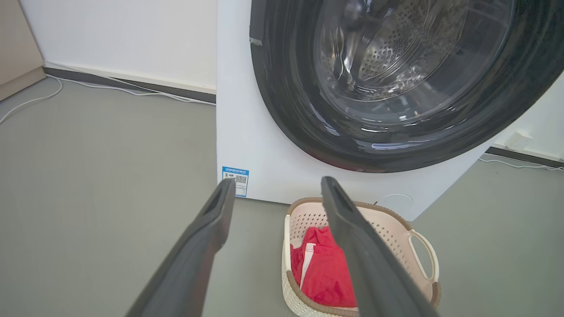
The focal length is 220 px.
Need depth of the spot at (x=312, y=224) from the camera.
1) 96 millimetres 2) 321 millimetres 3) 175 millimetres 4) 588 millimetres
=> 4
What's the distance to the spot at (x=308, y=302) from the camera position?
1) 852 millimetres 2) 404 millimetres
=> 2
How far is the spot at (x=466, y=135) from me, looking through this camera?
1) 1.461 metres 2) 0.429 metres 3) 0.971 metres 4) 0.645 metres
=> 2
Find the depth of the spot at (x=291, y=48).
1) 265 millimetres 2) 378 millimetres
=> 2
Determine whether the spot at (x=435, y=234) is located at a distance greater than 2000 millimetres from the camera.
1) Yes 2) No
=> 2
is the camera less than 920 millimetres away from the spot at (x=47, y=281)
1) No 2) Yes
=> 2
